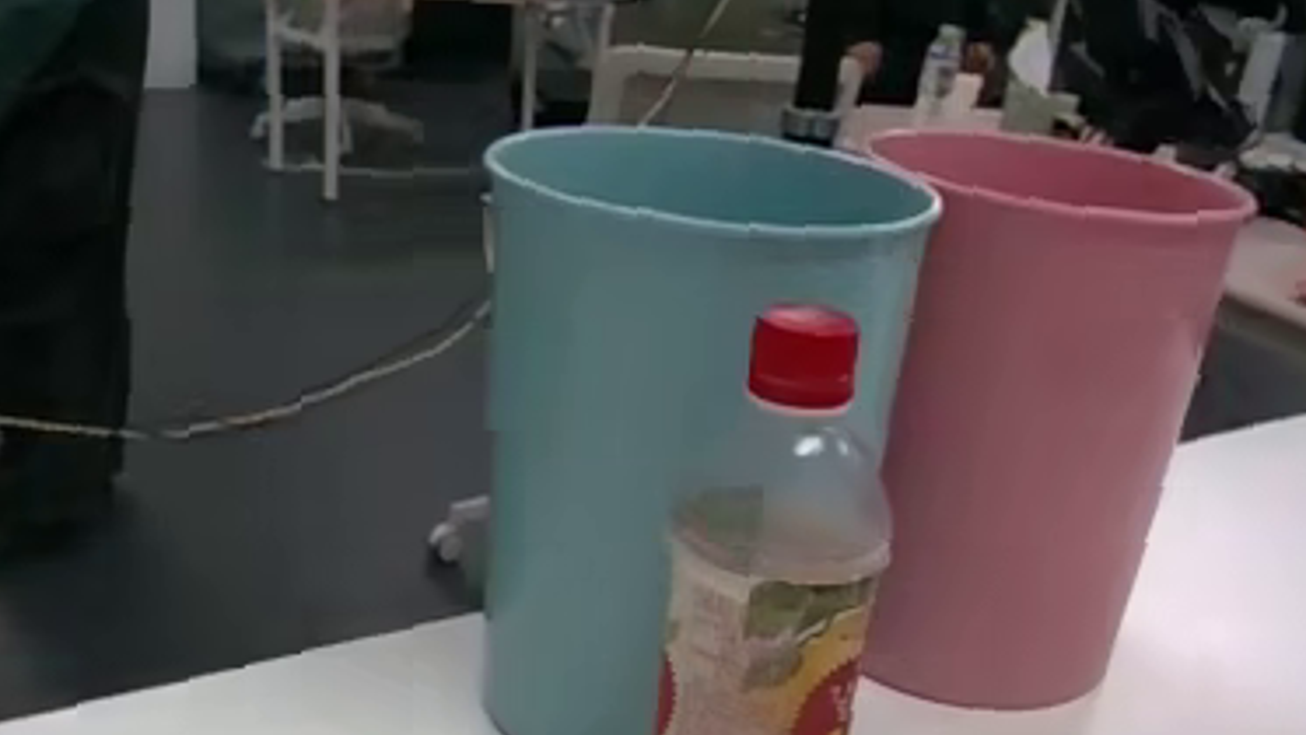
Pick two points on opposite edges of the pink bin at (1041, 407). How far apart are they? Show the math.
Actual size ≈ 27.0 cm
Edge pixels: (928, 697), (1068, 137)
Size in the image = sqrt((1068 - 928)^2 + (697 - 137)^2) = 577 px
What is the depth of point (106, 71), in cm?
205.1
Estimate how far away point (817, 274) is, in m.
0.438
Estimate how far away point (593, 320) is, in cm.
44.8
